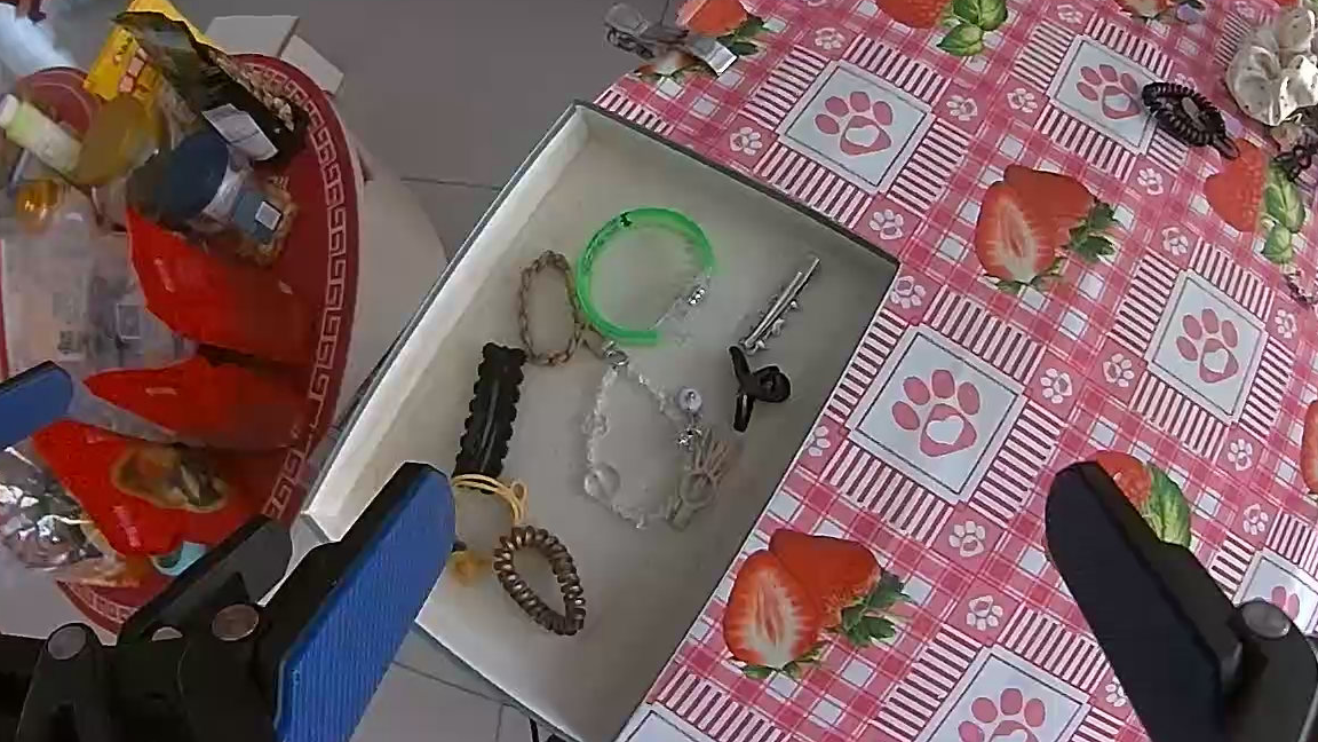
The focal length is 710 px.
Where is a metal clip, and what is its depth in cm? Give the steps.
Position in the image: (769, 322)
Opposite edges: (745, 351), (820, 261)
Size in pixels = sqrt((820 - 745)^2 + (351 - 261)^2) = 117 px
True size: about 6.1 cm
Distance from the camera = focal length * true size / size in pixels = 710 * 6.1 / 117 = 37.0 cm
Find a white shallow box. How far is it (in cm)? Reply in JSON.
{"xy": [649, 581], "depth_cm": 32.5}
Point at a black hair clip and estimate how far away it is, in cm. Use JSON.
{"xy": [1182, 110], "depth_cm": 39.5}
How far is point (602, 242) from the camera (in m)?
0.384
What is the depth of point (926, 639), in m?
0.312
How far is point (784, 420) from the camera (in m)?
0.351
